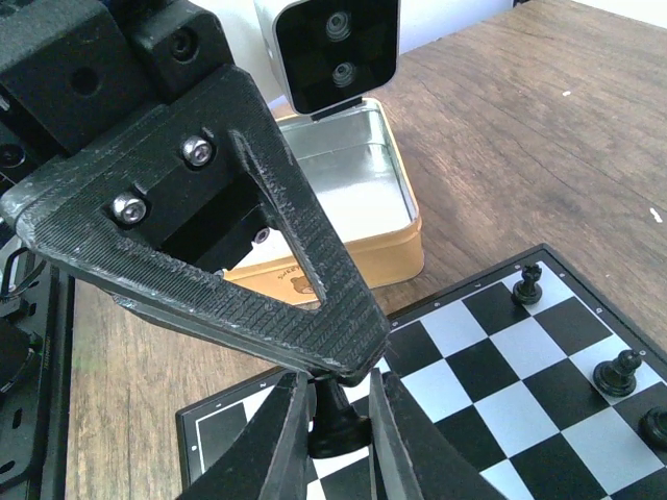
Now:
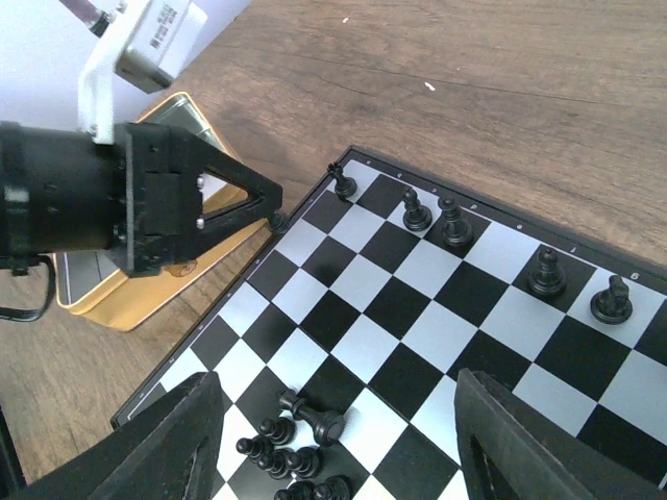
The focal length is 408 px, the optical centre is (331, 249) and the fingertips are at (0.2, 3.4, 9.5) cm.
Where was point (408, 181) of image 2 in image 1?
[608, 324]
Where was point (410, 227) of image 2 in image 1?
[599, 384]
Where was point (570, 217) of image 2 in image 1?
out of view
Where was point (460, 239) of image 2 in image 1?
[665, 436]
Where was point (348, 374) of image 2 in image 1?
out of view
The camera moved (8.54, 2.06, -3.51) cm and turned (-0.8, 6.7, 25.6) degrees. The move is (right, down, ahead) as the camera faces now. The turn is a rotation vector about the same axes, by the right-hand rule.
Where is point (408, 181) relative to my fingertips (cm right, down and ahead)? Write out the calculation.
Same point in image 1: (608, 324)
Lens distortion: small
With the camera's turn undone = (608, 324) rotated by (0.8, -6.7, -25.6) degrees = (548, 205)
Parallax in x = 548 − 408 = 140 px
Pixels from centre = 548 − 331 = 217 px
Depth = (focal length × move right − pixels from centre × move ahead) ÷ parallax = (408 × 8.54 − 217 × (-3.51)) ÷ 140 = (3484.32 − (-761.67)) ÷ 140 = 4245.99 ÷ 140 = 30.3 cm
Right of the camera = (x − centre x) × depth ÷ focal length = (408 − 331) × 30.3 ÷ 408 = 5.7 cm
Down from the camera = (y − centre y) × depth ÷ focal length = (181 − 249) × 30.3 ÷ 408 = -5.0 cm
From the fingertips = (right, down, depth) − fingertips = (5.7, -5.0, 30.3) − (0.2, 3.4, 9.5) = (5.5, -8.4, 20.8) cm
Would the fingertips close on that exact spot? no
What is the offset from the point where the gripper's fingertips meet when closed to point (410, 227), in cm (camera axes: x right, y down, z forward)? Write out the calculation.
Same point in image 1: (599, 384)
Lens distortion: small
With the camera's turn undone = (599, 384) rotated by (0.8, -6.7, -25.6) degrees = (564, 259)
Parallax in x = 564 − 410 = 154 px
Pixels from centre = 564 − 331 = 233 px
Depth = (focal length × move right − pixels from centre × move ahead) ÷ parallax = (408 × 8.54 − 233 × (-3.51)) ÷ 154 = (3484.32 − (-817.83)) ÷ 154 = 4302.15 ÷ 154 = 27.9 cm
Right of the camera = (x − centre x) × depth ÷ focal length = (410 − 331) × 27.9 ÷ 408 = 5.4 cm
Down from the camera = (y − centre y) × depth ÷ focal length = (227 − 249) × 27.9 ÷ 408 = -1.5 cm
From the fingertips = (right, down, depth) − fingertips = (5.4, -1.5, 27.9) − (0.2, 3.4, 9.5) = (5.2, -4.9, 18.4) cm
Would the fingertips close on that exact spot? no
